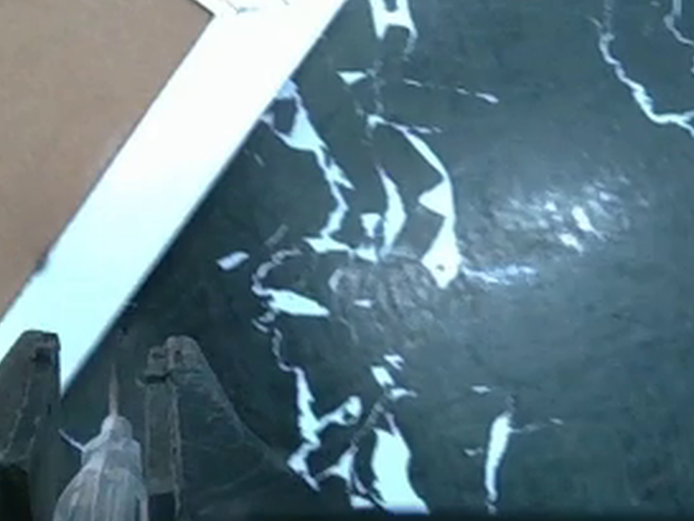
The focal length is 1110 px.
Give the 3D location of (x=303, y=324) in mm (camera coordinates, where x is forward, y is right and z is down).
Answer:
(243, -10, 14)

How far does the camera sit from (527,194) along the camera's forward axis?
0.243 meters

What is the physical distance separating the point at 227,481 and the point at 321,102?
150 mm

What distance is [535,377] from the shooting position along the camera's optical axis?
0.251 metres

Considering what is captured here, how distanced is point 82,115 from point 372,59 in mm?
62

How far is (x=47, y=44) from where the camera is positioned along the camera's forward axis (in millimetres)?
216

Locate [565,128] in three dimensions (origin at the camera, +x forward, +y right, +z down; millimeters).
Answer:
(241, 45, -28)

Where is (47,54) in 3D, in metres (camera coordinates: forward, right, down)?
(0.216, -0.061, -0.042)

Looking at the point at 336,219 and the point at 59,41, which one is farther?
the point at 336,219

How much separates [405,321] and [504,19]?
0.067 m

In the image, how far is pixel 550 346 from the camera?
9.84 inches

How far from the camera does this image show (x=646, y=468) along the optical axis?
25.8 centimetres

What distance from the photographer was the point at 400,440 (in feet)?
0.821

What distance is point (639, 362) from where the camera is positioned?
253 millimetres

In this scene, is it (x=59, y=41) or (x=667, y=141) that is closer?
(x=59, y=41)

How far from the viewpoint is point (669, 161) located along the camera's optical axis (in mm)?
245

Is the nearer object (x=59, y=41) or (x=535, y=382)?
(x=59, y=41)

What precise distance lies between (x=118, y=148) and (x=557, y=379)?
10.8cm

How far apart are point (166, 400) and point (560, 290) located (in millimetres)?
146

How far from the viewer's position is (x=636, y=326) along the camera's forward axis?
0.251 metres

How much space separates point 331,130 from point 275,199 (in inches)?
0.74
